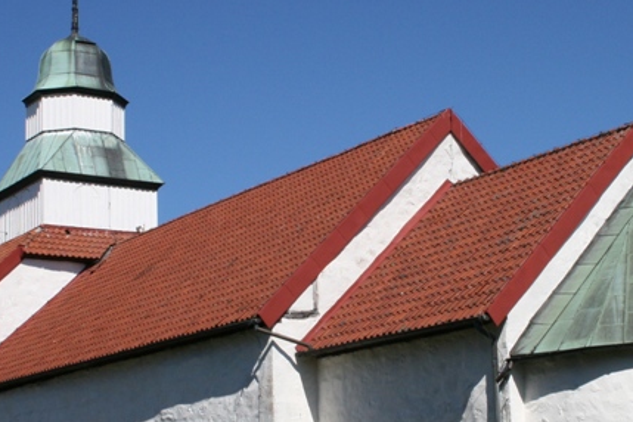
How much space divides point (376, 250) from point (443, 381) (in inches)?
138

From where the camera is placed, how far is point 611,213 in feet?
54.5

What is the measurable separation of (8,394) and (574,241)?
39.0 ft

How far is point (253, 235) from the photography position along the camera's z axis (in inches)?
829

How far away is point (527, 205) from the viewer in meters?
17.0

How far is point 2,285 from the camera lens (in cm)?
2565

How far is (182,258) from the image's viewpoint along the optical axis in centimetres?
2245

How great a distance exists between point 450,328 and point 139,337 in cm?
640

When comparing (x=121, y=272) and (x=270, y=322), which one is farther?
(x=121, y=272)

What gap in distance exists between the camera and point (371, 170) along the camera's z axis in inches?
774

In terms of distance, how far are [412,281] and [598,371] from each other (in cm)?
351

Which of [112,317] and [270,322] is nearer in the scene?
[270,322]

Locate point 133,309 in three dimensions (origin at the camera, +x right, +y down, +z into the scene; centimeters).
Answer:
(-306, 165, 2166)

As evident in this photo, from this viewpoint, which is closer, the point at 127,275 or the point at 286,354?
the point at 286,354

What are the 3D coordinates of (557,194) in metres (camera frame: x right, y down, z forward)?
(3.13, -0.22, 16.67)

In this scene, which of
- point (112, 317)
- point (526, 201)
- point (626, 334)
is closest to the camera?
point (626, 334)

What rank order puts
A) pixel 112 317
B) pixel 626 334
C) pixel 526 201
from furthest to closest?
pixel 112 317
pixel 526 201
pixel 626 334

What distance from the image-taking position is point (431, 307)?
16.1 metres

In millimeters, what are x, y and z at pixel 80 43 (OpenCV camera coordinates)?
(-5375, -3808, 29877)

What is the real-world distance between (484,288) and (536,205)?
182 centimetres

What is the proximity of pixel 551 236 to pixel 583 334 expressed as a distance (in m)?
1.51

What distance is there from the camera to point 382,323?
16.6 m

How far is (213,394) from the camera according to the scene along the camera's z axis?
1837 centimetres
